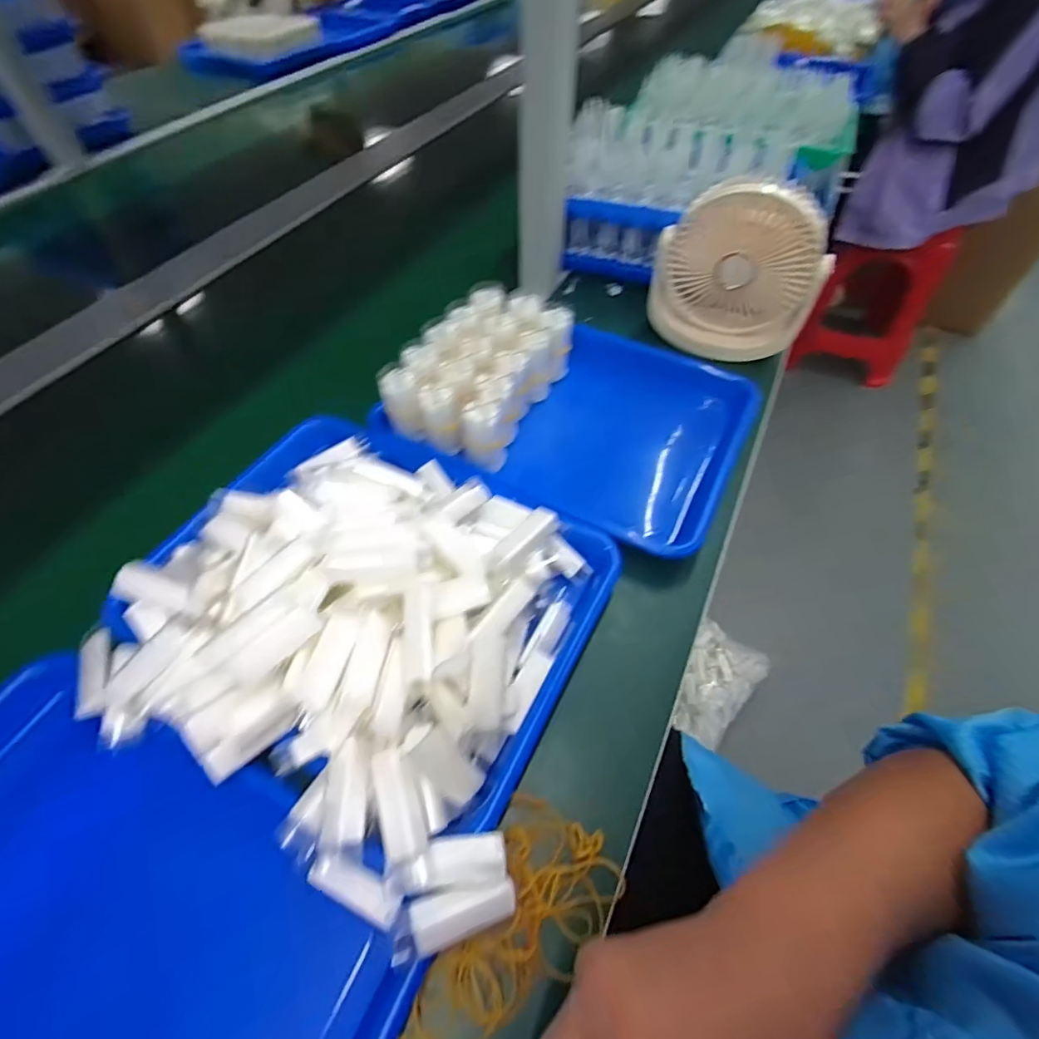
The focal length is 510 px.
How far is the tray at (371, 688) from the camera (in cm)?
35.5
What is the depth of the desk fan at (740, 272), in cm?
53.4
